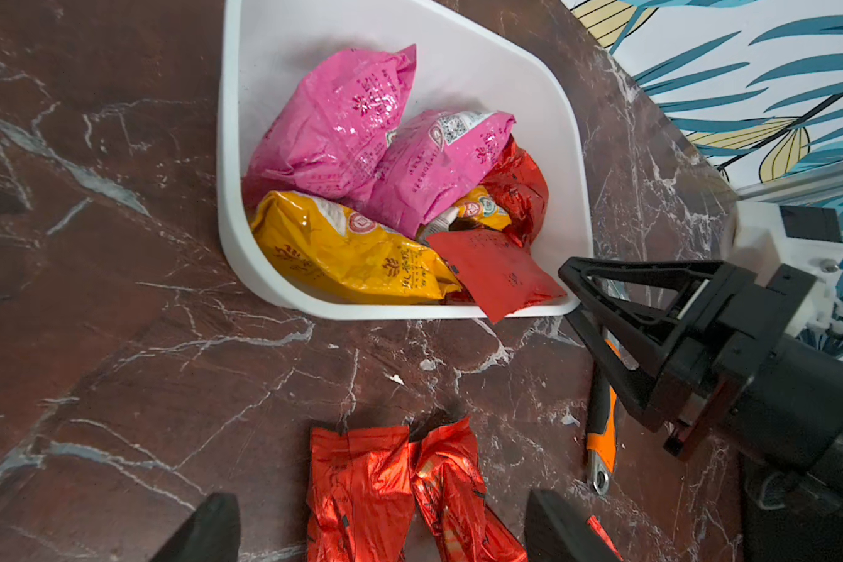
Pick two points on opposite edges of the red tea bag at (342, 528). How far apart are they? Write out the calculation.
Actual size ≈ 5.0 cm
Endpoints: (308, 528), (407, 530)
Apparent size = √((407 − 308)² + (530 − 528)²) = 99 px
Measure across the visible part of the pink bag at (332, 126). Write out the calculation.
Actual size ≈ 5.5 cm
Endpoints: (285, 106), (385, 150)
Apparent size = √((385 − 285)² + (150 − 106)²) = 109 px
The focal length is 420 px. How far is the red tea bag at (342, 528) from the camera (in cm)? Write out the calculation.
Depth = focal length × actual size / apparent size = 420 × 5.0 / 99 = 21.2 cm
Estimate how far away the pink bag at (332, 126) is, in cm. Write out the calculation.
Depth = focal length × actual size / apparent size = 420 × 5.5 / 109 = 21.2 cm
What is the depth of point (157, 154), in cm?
20.6
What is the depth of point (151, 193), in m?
0.20
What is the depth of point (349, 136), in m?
0.21
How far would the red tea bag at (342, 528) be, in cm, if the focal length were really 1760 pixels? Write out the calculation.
Depth = focal length × actual size / apparent size = 1760 × 5.0 / 99 = 88.9 cm
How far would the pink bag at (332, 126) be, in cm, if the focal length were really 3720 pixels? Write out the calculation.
Depth = focal length × actual size / apparent size = 3720 × 5.5 / 109 = 187.7 cm
